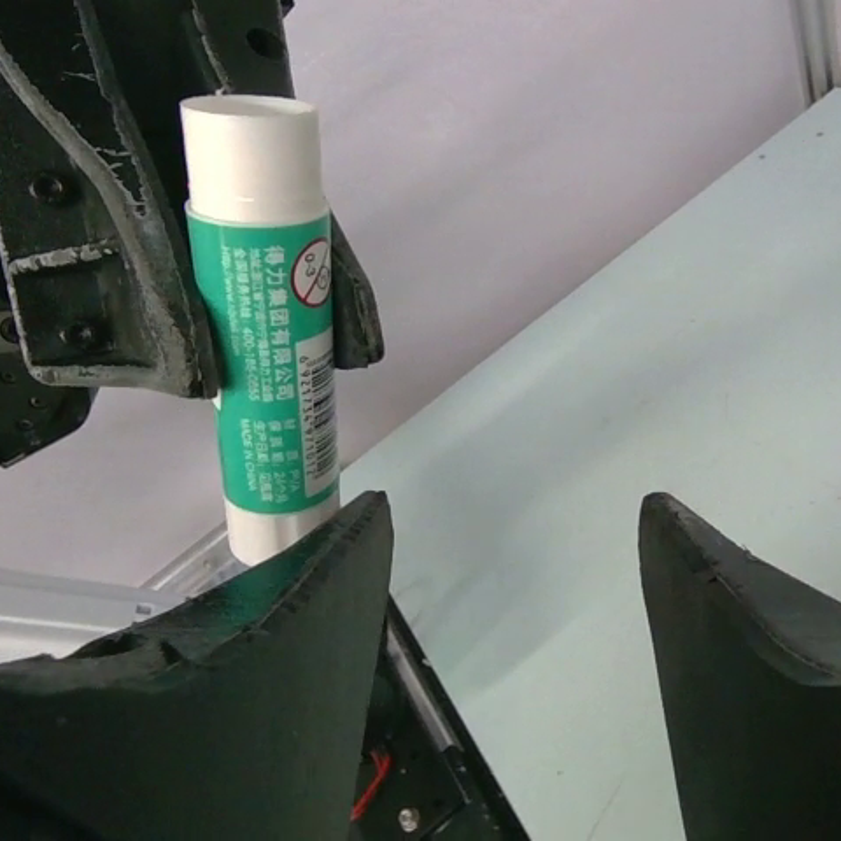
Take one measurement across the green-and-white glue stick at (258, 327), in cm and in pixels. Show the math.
Real span ≈ 1.6 cm
Endpoints: (217, 332), (332, 319)
Span in pixels = √((332 - 217)² + (332 - 319)²) = 116 px
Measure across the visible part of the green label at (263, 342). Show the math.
Real span ≈ 4.3 cm
Endpoints: (260, 228), (268, 512)
Span in pixels = √((268 - 260)² + (512 - 228)²) = 284 px
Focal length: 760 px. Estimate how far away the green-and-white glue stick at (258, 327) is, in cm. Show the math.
Depth = focal length · real span / span in pixels = 760 · 1.6 / 116 = 10.5 cm
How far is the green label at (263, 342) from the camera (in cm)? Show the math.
Depth = focal length · real span / span in pixels = 760 · 4.3 / 284 = 11.5 cm
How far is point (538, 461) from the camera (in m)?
0.66
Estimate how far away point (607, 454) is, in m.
0.63
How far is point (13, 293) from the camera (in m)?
0.15
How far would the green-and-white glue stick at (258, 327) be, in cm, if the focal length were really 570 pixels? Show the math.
Depth = focal length · real span / span in pixels = 570 · 1.6 / 116 = 7.9 cm
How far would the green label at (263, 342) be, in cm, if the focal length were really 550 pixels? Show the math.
Depth = focal length · real span / span in pixels = 550 · 4.3 / 284 = 8.3 cm
